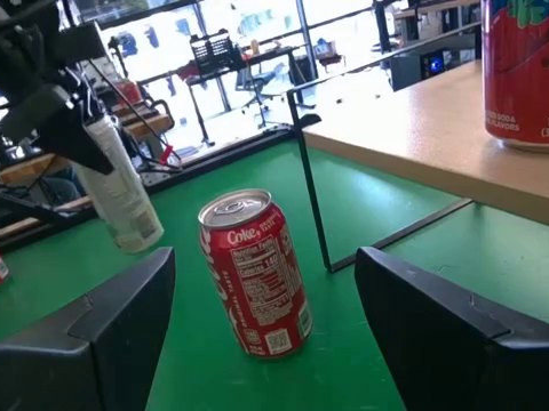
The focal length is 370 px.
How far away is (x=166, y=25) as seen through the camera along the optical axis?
307.4 cm

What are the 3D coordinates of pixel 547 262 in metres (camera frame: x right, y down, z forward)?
(0.221, 0.046, 0.321)

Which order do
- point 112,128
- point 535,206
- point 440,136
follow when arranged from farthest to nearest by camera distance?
point 112,128 > point 440,136 > point 535,206

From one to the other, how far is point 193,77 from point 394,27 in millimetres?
1630

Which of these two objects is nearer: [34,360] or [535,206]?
[34,360]

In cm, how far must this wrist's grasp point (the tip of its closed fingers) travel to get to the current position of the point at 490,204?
10.9

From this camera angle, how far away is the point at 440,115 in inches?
9.93

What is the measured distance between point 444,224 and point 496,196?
0.253 metres

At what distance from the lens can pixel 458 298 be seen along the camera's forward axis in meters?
0.076

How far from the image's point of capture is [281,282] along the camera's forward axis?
26.0 cm

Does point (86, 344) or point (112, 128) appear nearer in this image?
point (86, 344)

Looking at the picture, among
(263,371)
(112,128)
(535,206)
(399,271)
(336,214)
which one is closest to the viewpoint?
(399,271)

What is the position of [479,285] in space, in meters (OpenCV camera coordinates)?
(0.163, 0.064, 0.310)

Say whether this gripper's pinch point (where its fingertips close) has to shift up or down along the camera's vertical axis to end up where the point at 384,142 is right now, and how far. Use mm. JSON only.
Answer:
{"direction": "up", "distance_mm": 58}

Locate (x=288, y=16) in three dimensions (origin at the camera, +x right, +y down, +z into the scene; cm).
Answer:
(11.9, -165.9, 326.8)

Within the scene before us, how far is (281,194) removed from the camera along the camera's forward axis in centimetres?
57.7

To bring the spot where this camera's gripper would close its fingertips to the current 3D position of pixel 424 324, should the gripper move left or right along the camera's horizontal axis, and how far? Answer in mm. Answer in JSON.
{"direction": "right", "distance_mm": 30}

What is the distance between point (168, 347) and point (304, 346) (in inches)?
4.91

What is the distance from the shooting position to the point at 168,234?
552 mm

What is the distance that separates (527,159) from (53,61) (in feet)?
1.168

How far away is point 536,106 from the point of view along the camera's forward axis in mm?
167

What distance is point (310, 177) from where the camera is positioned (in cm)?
32.3

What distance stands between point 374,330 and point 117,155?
342mm

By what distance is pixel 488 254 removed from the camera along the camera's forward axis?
34.4 cm

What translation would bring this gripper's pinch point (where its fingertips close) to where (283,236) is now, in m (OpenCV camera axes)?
(0.005, 0.003, 0.146)

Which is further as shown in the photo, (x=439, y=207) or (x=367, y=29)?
(x=367, y=29)

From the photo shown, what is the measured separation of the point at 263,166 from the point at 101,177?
15.64 inches
